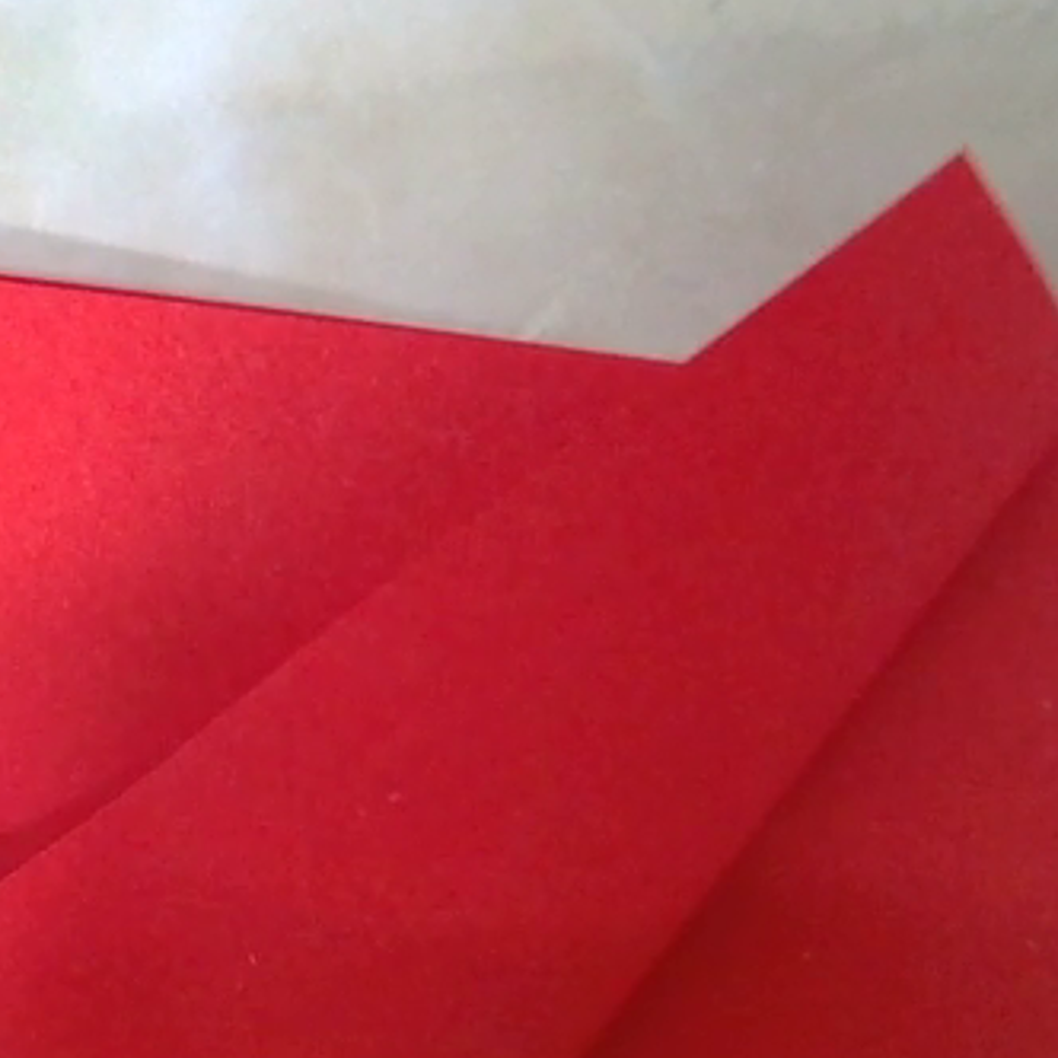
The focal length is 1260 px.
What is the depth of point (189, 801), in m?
0.087
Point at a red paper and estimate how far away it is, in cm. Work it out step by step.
Position in the image: (345, 935)
Edge pixels: (330, 628), (629, 988)
Size in pixels = sqrt((629 - 330)^2 + (988 - 628)^2) = 468 px
Physical size: about 2.9 cm
Depth = focal length * physical size / size in pixels = 1260 * 2.9 / 468 = 7.8 cm
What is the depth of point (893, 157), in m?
0.063
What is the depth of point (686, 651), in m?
0.071
